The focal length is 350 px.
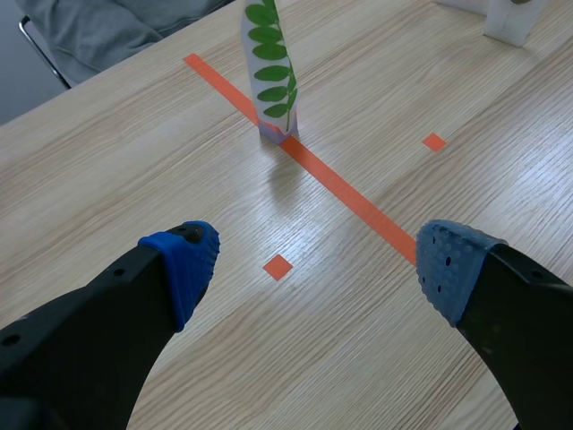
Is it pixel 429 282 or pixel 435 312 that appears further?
pixel 435 312

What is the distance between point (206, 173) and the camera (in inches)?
15.23

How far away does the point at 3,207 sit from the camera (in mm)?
390

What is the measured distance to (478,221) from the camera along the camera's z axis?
1.083 feet

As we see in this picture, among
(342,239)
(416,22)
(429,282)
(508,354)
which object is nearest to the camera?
(508,354)

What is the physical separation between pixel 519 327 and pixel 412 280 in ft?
0.761

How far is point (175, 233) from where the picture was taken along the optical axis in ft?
0.357

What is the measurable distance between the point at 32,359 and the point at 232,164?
342mm

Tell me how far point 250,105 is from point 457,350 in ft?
1.126

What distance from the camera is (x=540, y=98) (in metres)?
0.396

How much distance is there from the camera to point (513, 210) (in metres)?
0.333

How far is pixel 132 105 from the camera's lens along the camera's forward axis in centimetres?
45.1

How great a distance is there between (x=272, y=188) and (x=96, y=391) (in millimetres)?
303

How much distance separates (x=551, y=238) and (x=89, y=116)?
535 mm

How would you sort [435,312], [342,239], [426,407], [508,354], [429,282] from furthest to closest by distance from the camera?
[342,239] > [435,312] > [426,407] > [429,282] > [508,354]

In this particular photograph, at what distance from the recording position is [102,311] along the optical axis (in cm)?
7.7

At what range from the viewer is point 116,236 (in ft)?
1.174

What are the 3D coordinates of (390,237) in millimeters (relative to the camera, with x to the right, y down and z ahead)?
(95, 15, 330)

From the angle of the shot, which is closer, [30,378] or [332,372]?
[30,378]

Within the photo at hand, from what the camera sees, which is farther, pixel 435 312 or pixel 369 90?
pixel 369 90

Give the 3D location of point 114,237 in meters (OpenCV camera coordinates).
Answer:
(-0.179, 0.016, 0.358)

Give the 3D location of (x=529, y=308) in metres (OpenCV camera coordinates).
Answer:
(0.056, 0.020, 0.081)

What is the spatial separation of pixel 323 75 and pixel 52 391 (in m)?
0.448
